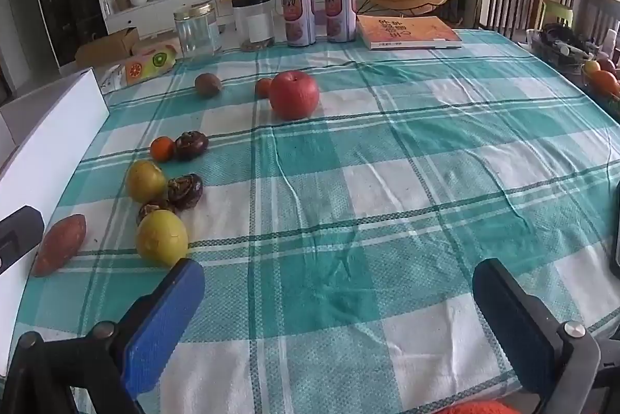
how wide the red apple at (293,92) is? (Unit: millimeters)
roughly 65 millimeters
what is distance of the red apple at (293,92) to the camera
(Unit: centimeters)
Estimated at 39.2 centimeters.
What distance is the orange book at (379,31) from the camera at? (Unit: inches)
I'd estimate 24.4 inches.
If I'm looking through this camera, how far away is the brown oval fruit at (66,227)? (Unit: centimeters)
It's roughly 24.6 centimeters from the lens.
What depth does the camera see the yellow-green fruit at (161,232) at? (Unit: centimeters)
It's roughly 23.5 centimeters from the lens.
